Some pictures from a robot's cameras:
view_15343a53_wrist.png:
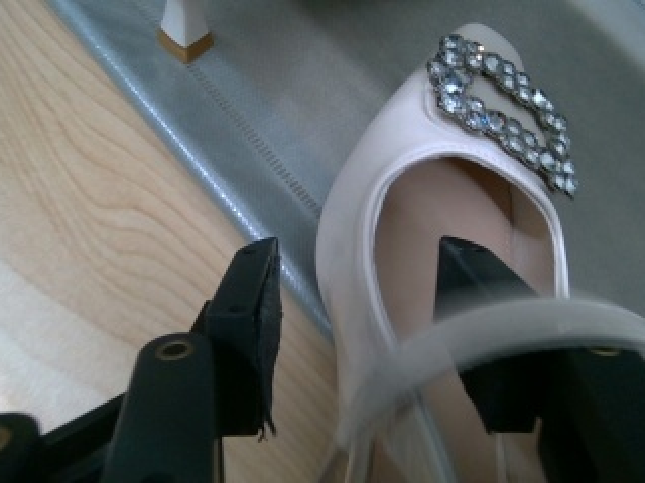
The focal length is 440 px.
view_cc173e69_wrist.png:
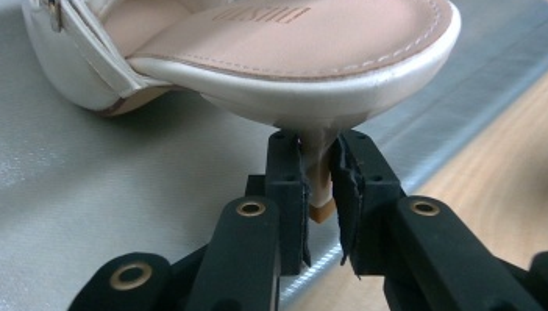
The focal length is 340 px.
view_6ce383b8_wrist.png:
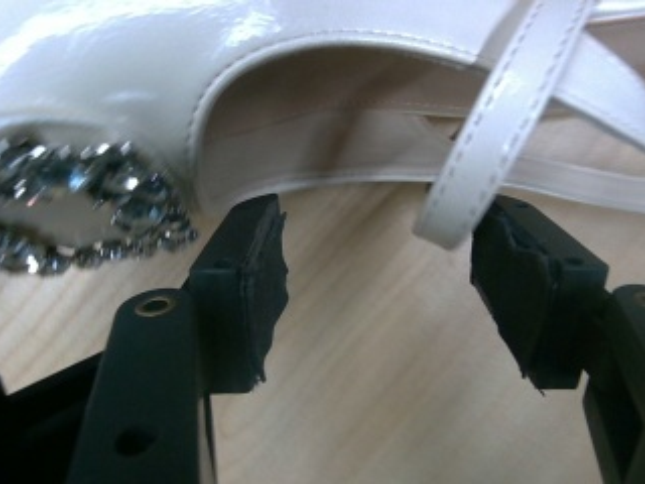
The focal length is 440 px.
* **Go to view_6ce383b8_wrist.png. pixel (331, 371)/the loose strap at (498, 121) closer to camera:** the loose strap at (498, 121)
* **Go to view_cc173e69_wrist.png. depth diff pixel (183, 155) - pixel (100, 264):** 28mm
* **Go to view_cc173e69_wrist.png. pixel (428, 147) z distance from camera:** 161mm
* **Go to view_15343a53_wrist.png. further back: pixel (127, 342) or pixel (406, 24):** pixel (406, 24)
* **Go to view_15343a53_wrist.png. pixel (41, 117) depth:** 156mm
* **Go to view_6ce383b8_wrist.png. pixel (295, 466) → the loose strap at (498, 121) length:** 137mm
